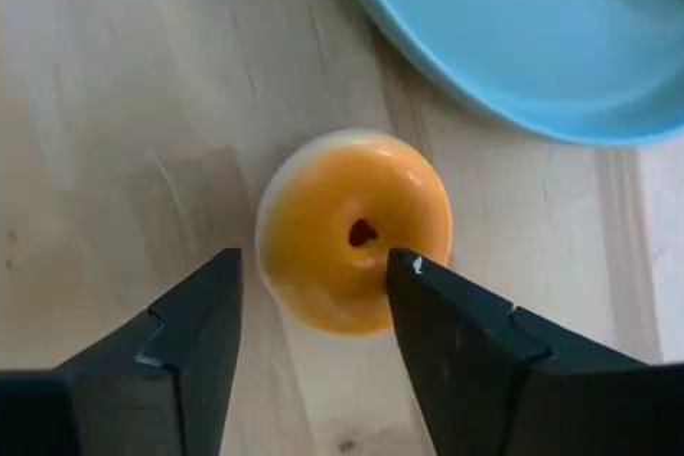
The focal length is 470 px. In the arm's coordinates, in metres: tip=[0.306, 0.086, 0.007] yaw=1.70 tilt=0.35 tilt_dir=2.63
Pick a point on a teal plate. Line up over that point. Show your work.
Teal plate: at (514, 36)
Spot straight below the gripper: (325, 274)
Offset right in the image ~ 0.059 m
Offset up in the image ~ 0.061 m
Image right, in the arm's axes = (cos(yaw), sin(yaw)) = (cos(1.70), sin(1.70)) = (-0.129, 0.992)
Image up, in the arm's axes = (-sin(yaw), cos(yaw)) = (-0.992, -0.129)
Move = offset right * image right + offset up * image up = 0.059 * (-0.129, 0.992) + 0.061 * (-0.992, -0.129) = (-0.068, 0.051) m
Target = tip + move = (0.306, 0.086) + (-0.068, 0.051) = (0.238, 0.137) m
Distance to move = sqrt((-0.068)**2 + 0.051**2) = 0.085 m
Lined up before moving (within 0.02 m)? 0.085 >= 0.02, so no
